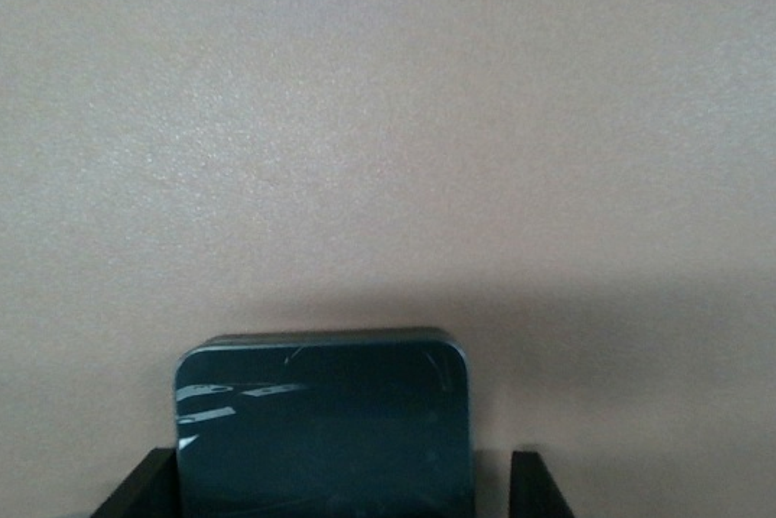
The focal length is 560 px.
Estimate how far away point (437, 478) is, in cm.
13.5
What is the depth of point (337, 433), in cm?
13.5
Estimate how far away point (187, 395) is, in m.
0.133
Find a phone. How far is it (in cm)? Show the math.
Pixel: (324, 446)
Endpoints: (180, 478), (471, 466)
Apparent size = sqrt((471 - 180)**2 + (478 - 466)**2) = 291 px
True size ~ 7.0 cm
Distance = focal length * true size / apparent size = 560 * 7.0 / 291 = 13.5 cm
